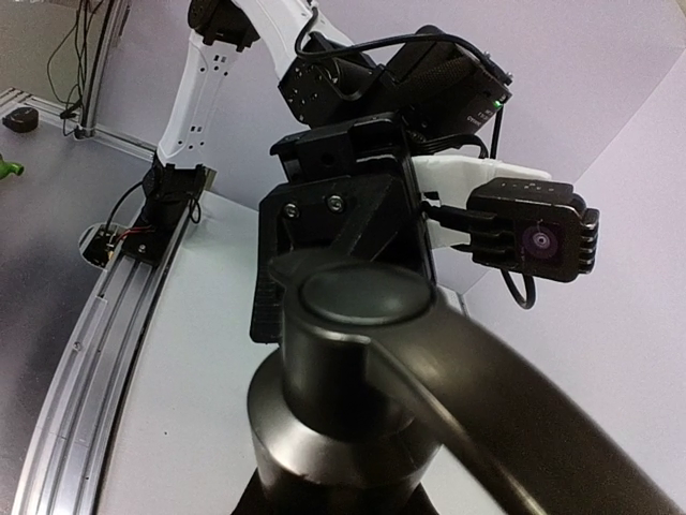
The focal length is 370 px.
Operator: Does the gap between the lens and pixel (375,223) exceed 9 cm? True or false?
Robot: true
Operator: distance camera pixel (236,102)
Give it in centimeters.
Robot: 64.5
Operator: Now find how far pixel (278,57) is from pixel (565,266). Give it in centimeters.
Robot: 26.6
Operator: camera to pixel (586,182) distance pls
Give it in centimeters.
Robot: 74.9
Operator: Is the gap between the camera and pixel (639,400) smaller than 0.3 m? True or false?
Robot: false
